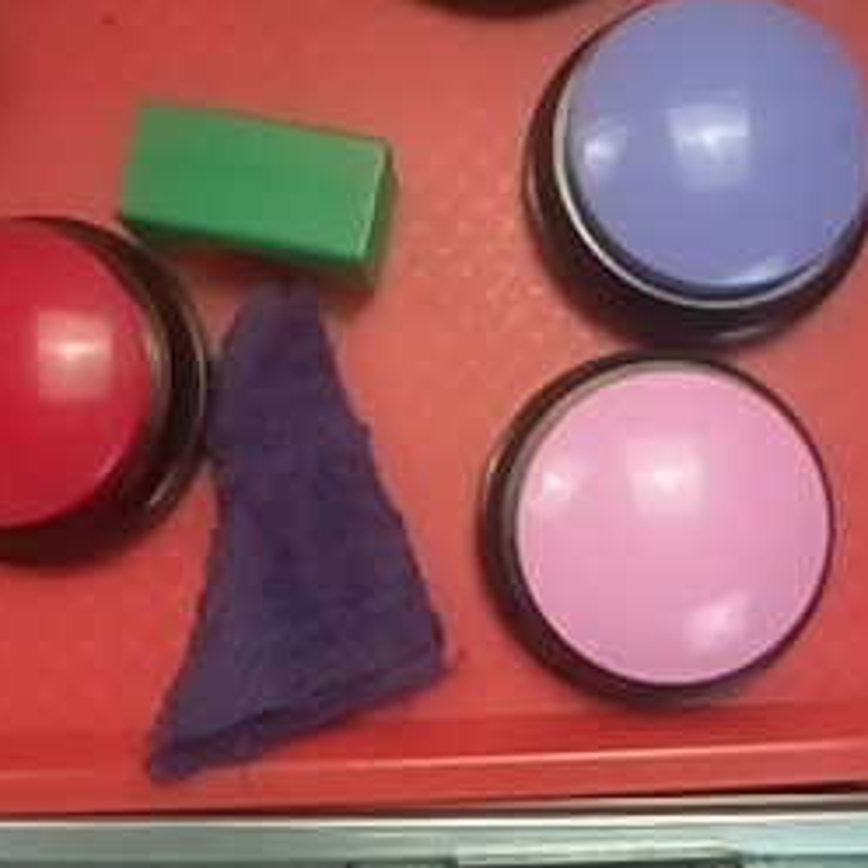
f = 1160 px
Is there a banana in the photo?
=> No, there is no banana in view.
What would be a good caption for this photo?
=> Colorful push buttons, a green block and a purple cloth sit on a red tray.
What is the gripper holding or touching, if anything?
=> Nothing; no gripper is visible
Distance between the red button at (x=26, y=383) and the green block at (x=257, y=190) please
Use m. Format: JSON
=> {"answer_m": 0.068}
